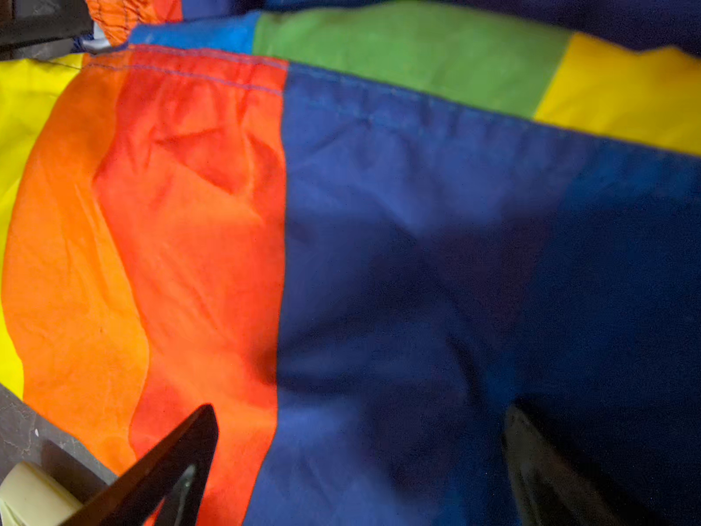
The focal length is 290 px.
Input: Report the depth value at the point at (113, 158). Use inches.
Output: 4.5 inches
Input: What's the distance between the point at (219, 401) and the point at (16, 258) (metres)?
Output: 0.126 metres
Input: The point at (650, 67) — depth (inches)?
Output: 2.5 inches
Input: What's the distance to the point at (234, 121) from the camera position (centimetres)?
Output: 9.1 centimetres
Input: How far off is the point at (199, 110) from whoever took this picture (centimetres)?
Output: 9.6 centimetres
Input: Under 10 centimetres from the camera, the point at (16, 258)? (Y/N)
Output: N
